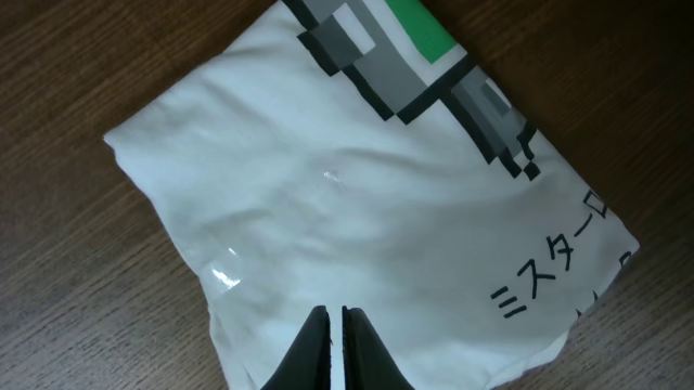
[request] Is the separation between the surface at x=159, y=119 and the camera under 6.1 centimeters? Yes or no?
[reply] No.
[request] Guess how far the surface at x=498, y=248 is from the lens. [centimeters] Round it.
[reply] 14
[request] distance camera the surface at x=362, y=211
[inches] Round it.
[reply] 5
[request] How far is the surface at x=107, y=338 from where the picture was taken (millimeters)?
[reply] 160
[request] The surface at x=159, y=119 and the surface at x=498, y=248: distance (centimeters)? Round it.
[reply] 14
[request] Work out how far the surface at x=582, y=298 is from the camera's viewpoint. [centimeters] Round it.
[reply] 14
